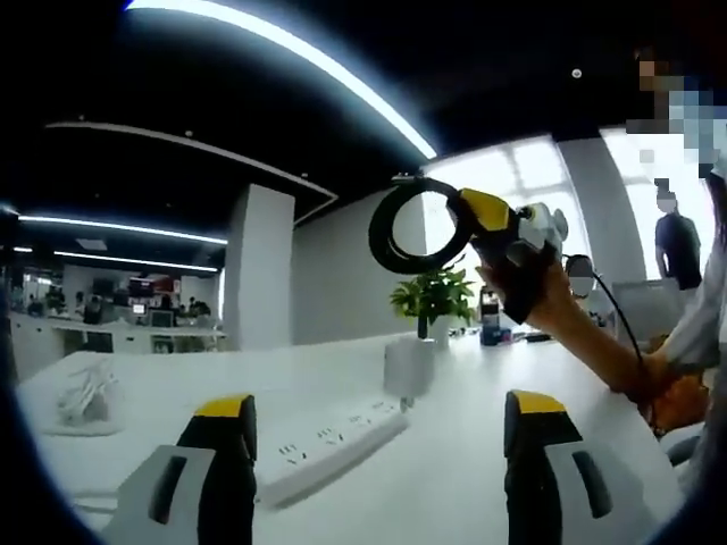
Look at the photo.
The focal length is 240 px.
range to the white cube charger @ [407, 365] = 0.17 metres
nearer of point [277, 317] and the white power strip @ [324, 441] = the white power strip @ [324, 441]
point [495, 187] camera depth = 2.14 metres
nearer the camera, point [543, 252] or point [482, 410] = point [543, 252]
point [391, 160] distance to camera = 2.74 metres
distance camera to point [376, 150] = 2.56 metres
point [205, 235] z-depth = 3.90 metres
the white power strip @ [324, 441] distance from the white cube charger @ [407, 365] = 0.11 metres
